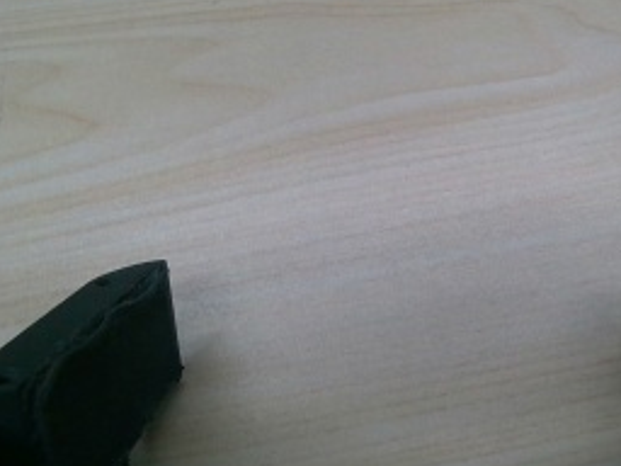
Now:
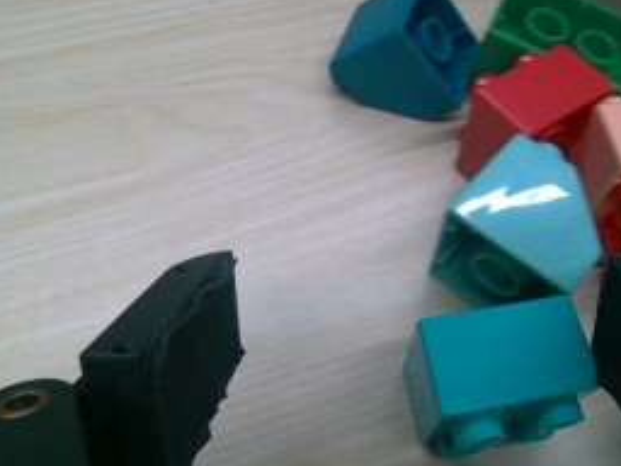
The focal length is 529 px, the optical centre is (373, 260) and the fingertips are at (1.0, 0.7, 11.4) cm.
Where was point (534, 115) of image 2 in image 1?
out of view
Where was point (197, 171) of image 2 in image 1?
out of view
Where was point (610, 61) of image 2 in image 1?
out of view
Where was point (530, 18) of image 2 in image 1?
out of view
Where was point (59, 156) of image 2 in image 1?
[458, 50]
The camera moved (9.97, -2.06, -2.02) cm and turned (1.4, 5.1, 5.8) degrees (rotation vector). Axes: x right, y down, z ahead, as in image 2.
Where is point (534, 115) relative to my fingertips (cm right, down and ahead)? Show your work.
In image 1: out of view, so can't triangulate
Depth by eye ≈ 13.0 cm
Right of the camera = (x - centre x) · depth / focal length = (534 - 373) · 13.0 / 529 = 4.0 cm
Down from the camera = (y - centre y) · depth / focal length = (115 - 260) · 13.0 / 529 = -3.6 cm
From the fingertips = (right, down, depth) - fingertips = (4.0, -3.6, 13.0) - (1.0, 0.7, 11.4) = (3.0, -4.3, 1.6) cm
Between the fingers? no
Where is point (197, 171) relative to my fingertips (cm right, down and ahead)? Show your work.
In image 1: out of view, so can't triangulate
Depth by eye ≈ 15.8 cm
Right of the camera = (x - centre x) · depth / focal length = (197 - 373) · 15.8 / 529 = -5.3 cm
Down from the camera = (y - centre y) · depth / focal length = (171 - 260) · 15.8 / 529 = -2.7 cm
From the fingertips = (right, down, depth) - fingertips = (-5.3, -2.7, 15.8) - (1.0, 0.7, 11.4) = (-6.3, -3.4, 4.4) cm
Between the fingers? no
